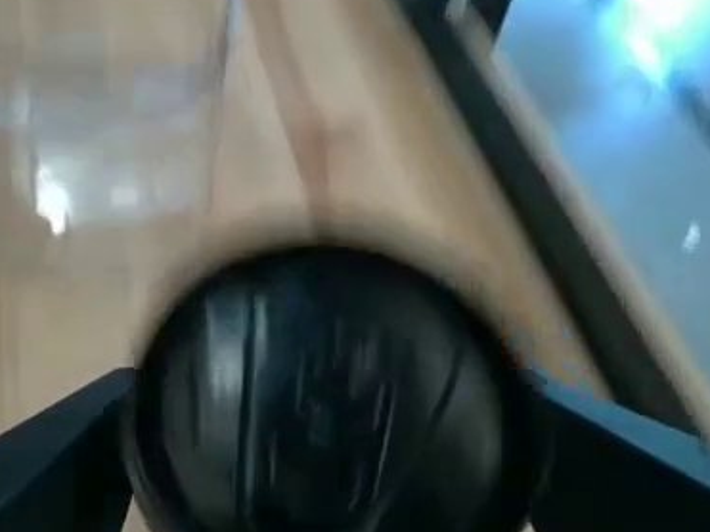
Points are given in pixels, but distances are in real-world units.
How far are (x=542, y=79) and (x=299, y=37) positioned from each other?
1733mm

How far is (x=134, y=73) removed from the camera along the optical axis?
34.7 cm

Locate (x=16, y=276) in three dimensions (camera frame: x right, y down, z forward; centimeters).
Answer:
(-15.0, 0.4, 25.7)

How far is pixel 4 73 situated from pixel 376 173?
216 mm

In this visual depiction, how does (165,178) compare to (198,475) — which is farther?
(165,178)

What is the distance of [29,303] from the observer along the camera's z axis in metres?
0.251

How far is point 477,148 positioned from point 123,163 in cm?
19.0

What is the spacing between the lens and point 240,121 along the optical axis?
339 mm

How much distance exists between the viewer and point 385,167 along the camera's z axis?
1.106ft

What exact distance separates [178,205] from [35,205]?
2.71 inches

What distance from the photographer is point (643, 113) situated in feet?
6.431

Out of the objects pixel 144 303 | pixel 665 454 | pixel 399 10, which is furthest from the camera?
pixel 399 10

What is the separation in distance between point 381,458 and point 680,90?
2.265 m

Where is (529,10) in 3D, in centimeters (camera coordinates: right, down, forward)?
(56.7, -85.0, 218.5)

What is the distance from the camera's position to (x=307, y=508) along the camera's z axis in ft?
0.264

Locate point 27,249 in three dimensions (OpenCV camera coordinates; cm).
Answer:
(-15.0, -0.8, 26.6)

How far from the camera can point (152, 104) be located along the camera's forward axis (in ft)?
1.098

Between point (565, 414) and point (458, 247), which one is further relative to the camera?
point (458, 247)

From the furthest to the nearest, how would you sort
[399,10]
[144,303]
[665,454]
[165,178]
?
[399,10] → [165,178] → [144,303] → [665,454]

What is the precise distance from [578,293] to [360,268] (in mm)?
224

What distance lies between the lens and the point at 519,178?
332 millimetres

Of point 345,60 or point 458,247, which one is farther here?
point 345,60

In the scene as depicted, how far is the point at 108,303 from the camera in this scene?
0.258m
